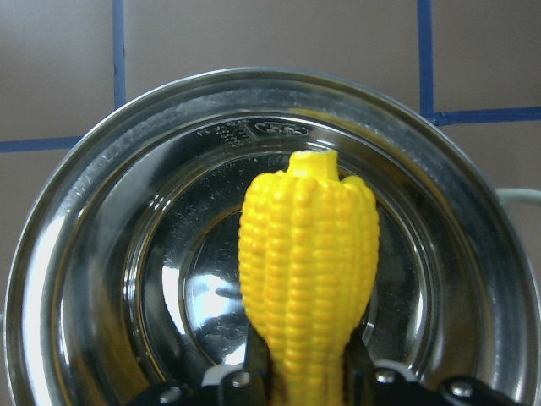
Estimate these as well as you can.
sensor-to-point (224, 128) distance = 7.9 in
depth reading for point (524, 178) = 11.2 in
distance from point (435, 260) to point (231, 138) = 5.0 in
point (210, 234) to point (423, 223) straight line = 5.4 in
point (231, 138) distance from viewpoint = 8.6 in
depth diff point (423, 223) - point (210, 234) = -2.5 in
